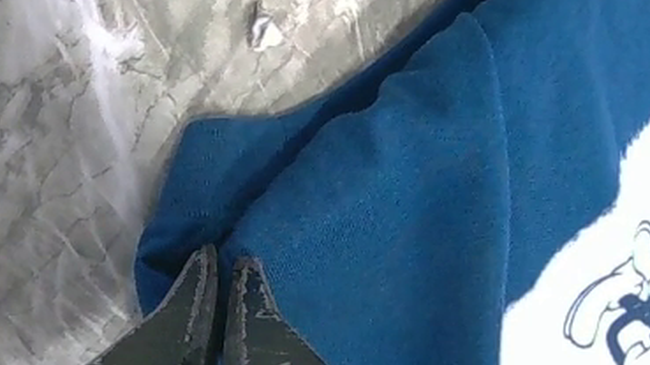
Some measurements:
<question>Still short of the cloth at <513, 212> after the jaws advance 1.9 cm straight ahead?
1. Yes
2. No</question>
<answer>1. Yes</answer>
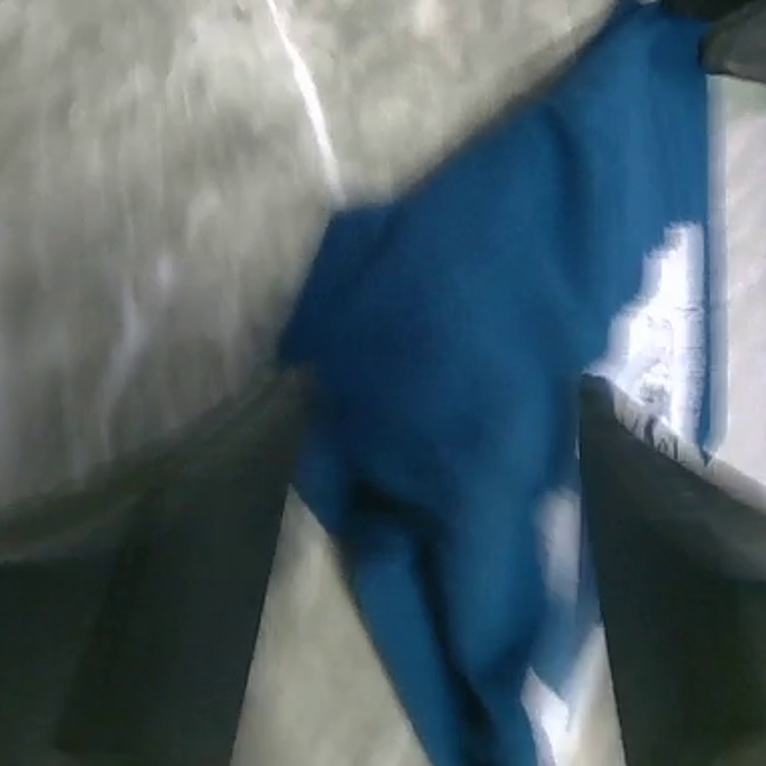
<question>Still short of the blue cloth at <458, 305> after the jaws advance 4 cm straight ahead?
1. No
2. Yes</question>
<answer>1. No</answer>
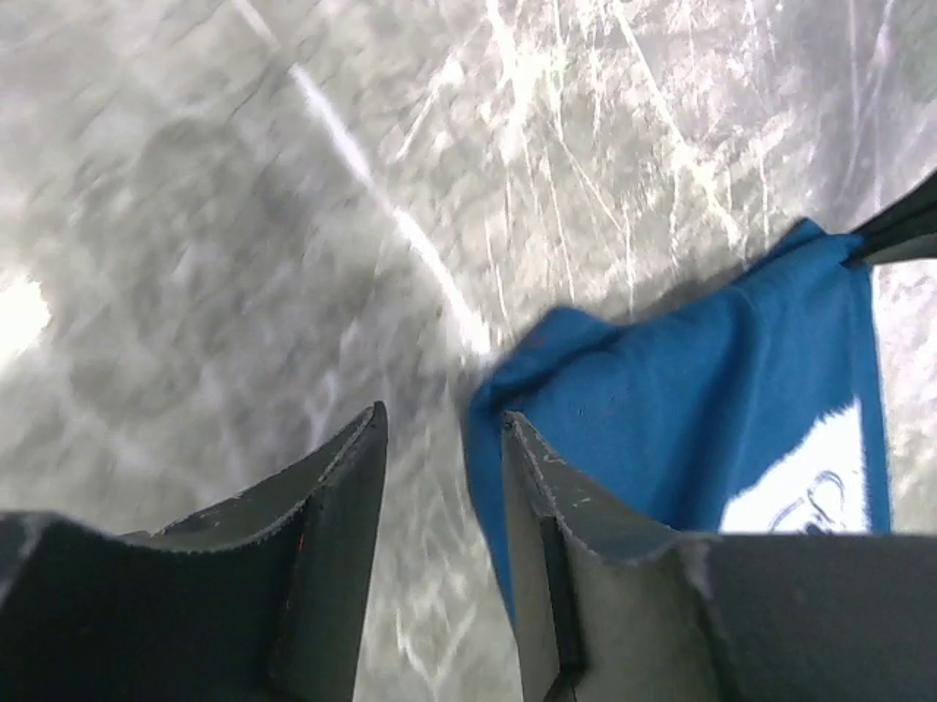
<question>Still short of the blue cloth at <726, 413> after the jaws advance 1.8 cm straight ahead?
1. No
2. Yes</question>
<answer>2. Yes</answer>
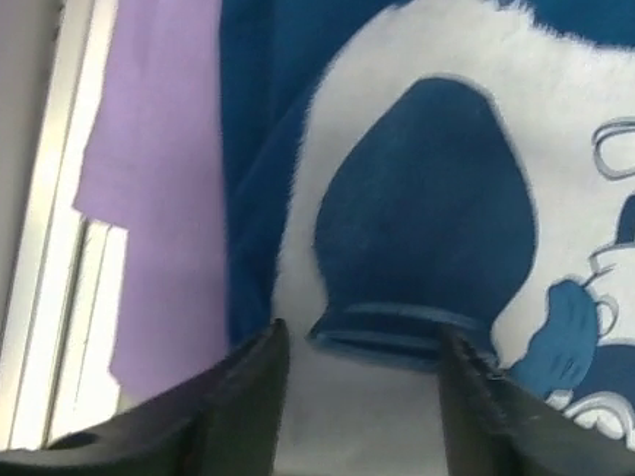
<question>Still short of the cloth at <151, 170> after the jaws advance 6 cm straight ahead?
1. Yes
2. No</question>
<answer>2. No</answer>
